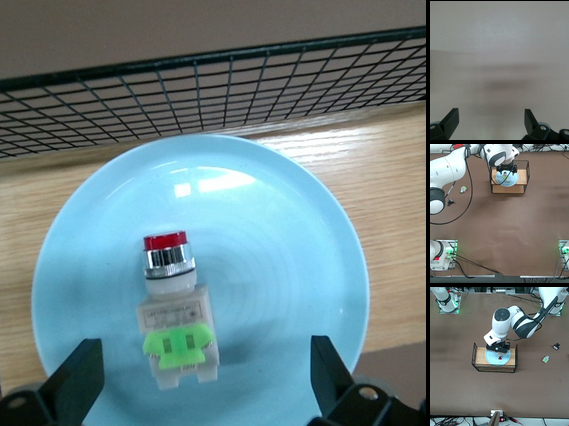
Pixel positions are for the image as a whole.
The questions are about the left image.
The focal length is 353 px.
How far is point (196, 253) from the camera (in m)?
0.216
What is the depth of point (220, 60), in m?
0.116
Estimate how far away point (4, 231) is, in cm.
22.1
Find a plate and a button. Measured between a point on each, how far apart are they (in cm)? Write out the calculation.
Plate: pixel (283, 253), depth ≈ 21.9 cm
Button: pixel (172, 310), depth ≈ 19.2 cm
Difference across the image ≈ 7.0 cm
Depth difference = 21.9 - 19.2 = 2.7 cm
Total distance = √(difference across the image² + depth difference²) = √(7.0² + 2.7²) = 7.5 cm
